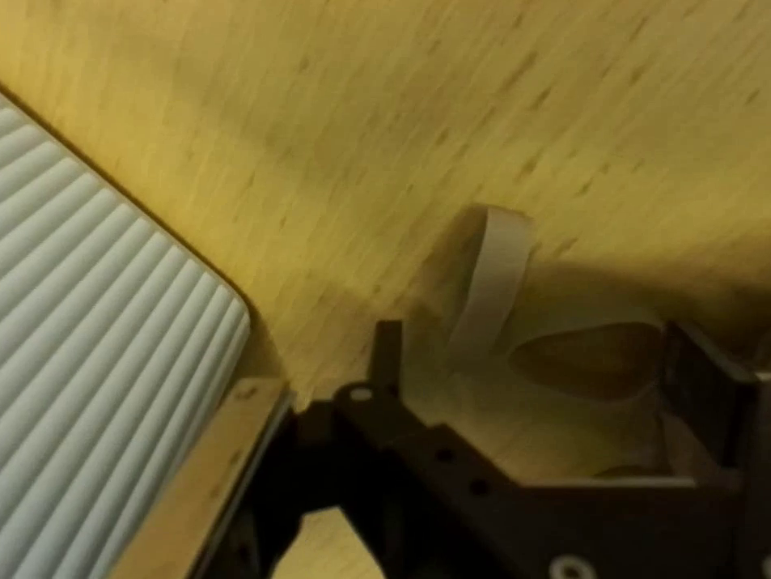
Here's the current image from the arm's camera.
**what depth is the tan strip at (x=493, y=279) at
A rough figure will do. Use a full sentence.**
Measured from the camera, the tan strip at (x=493, y=279) is 18 centimeters away.

